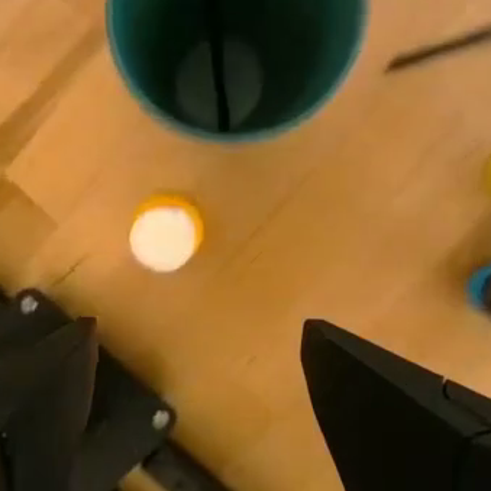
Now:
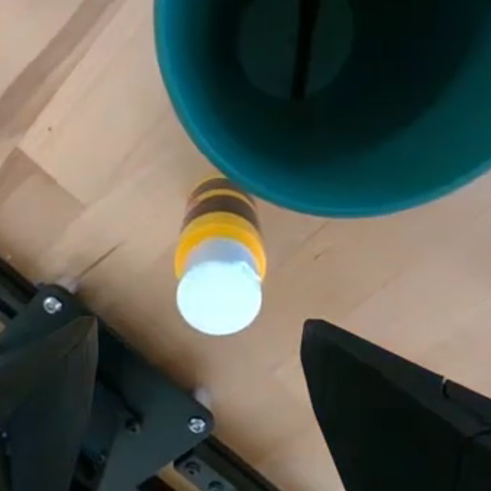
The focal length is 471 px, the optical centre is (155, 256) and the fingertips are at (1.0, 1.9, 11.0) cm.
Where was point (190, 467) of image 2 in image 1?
[156, 464]
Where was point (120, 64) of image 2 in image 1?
[87, 108]
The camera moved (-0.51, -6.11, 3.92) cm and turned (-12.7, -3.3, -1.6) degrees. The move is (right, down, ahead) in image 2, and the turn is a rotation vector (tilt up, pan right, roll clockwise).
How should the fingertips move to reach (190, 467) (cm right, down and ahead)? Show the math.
Match in image 1: (156, 464)
Lens distortion: small
Corrected for the turn = (156, 464) rotated by (12.7, 3.3, 1.6) degrees = (178, 349)
Shift in y = 349 − 467 = -118 px
Pixels from centre = 349 − 256 = 93 px
Depth = (focal length × move down − pixels from centre × move ahead) ÷ shift = (471 × (-6.11) − 93 × 3.92) ÷ (-118) = (-2877.81 − 364.56) ÷ (-118) = -3242.37 ÷ (-118) = 27.5 cm
Right of the camera = (x − centre x) × depth ÷ focal length = (190 − 155) × 27.5 ÷ 471 = 2.0 cm
Down from the camera = (y − centre y) × depth ÷ focal length = (467 − 256) × 27.5 ÷ 471 = 12.3 cm
From the fingertips = (right, down, depth) − fingertips = (2.0, 12.3, 27.5) − (1.0, 1.9, 11.0) = (1.0, 10.4, 16.5) cm
Between the fingers? no
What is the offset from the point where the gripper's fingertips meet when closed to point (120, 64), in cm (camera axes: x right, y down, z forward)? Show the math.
Match in image 1: (87, 108)
Lens distortion: small
Corrected for the turn = (87, 108) rotated by (12.7, 3.3, 1.6) degrees = (115, -18)
Shift in y = -18 − 64 = -82 px
Pixels from centre = -18 − 256 = -274 px
Depth = (focal length × move down − pixels from centre × move ahead) ÷ shift = (471 × (-6.11) − (-274) × 3.92) ÷ (-82) = (-2877.81 − (-1074.08)) ÷ (-82) = -1803.73 ÷ (-82) = 22.0 cm
Right of the camera = (x − centre x) × depth ÷ focal length = (120 − 155) × 22.0 ÷ 471 = -1.6 cm
Down from the camera = (y − centre y) × depth ÷ focal length = (64 − 256) × 22.0 ÷ 471 = -9.0 cm
From the fingertips = (right, down, depth) − fingertips = (-1.6, -9.0, 22.0) − (1.0, 1.9, 11.0) = (-2.6, -10.9, 11.0) cm
Between the fingers? no
